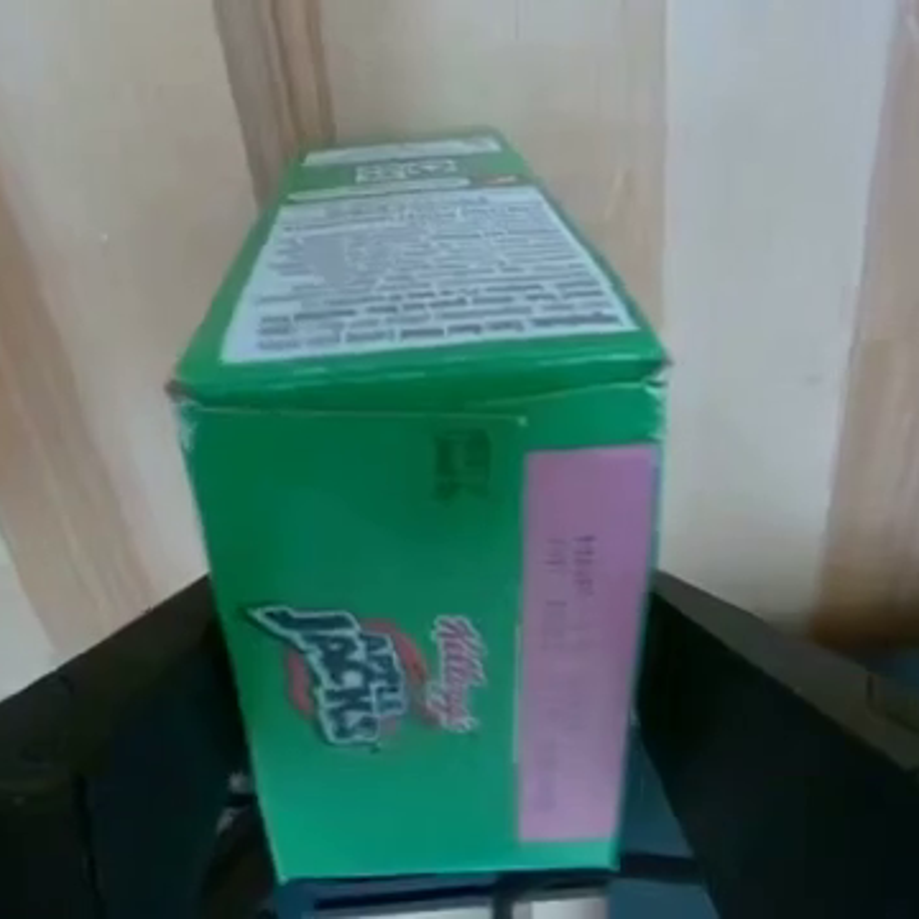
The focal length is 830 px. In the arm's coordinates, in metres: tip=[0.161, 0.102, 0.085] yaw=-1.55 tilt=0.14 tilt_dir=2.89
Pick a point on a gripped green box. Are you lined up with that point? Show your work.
Gripped green box: pixel (432, 511)
Where the gripper would land: (445, 604)
Gap right in the image ≈ -0.003 m
Gap up in the image ≈ 0.027 m
Image right, in the arm's axes = (cos(yaw), sin(yaw)) = (cos(-1.55), sin(-1.55)) = (0.021, -1.000)
Image up, in the arm's axes = (-sin(yaw), cos(yaw)) = (1.000, 0.021)
Move = gap right × image right + gap up × image up = -0.003 × (0.021, -1.000) + 0.027 × (1.000, 0.021) = (0.027, 0.004) m
New position = tip + move = (0.161, 0.102) + (0.027, 0.004) = (0.188, 0.106) m
Distance to move = √(0.027² + 0.004²) = 0.027 m
Lined up (within 0.02 m)? 0.027 ≥ 0.02, so no
